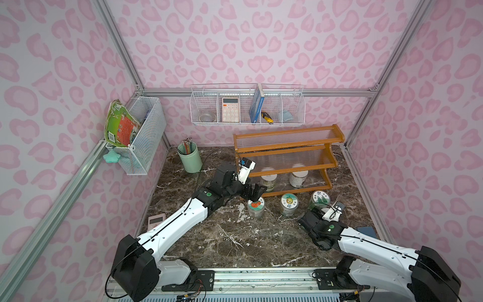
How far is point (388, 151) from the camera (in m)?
0.937
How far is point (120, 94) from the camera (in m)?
0.831
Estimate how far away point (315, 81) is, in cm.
95.7
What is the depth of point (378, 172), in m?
1.003
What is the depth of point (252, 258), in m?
0.804
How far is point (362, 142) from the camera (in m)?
1.133
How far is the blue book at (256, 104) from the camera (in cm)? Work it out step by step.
Actual span ~ 18.1 cm
Opposite edges: (252, 122), (261, 86)
Apparent span = sqrt((261 - 252)**2 + (122 - 86)**2) = 37 px
Focal length ~ 190 px
Distance = focal length * actual span / apparent span = 190 * 18.1 / 37 = 92.9 cm
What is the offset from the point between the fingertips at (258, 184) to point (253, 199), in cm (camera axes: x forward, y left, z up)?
-8.8, 2.4, -4.4
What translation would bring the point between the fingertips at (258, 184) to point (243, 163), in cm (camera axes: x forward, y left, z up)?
-9.5, 6.1, 8.7
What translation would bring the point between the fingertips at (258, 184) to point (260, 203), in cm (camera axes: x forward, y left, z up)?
10.1, -1.6, -10.0
